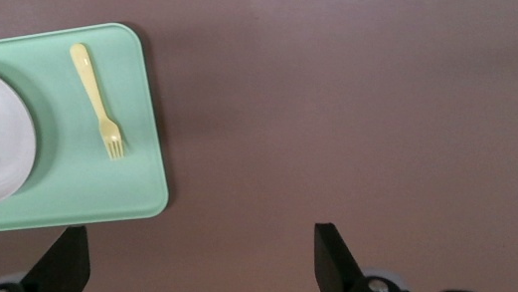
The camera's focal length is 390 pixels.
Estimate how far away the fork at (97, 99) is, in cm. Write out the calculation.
Actual size ≈ 16.1 cm
Edge pixels: (76, 43), (120, 158)
Size in pixels = sqrt((120 - 76)^2 + (158 - 43)^2) = 123 px
Depth = focal length * actual size / size in pixels = 390 * 16.1 / 123 = 51.0 cm
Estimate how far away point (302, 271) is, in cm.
54.6
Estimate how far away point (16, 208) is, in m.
0.549
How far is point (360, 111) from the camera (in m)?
0.491
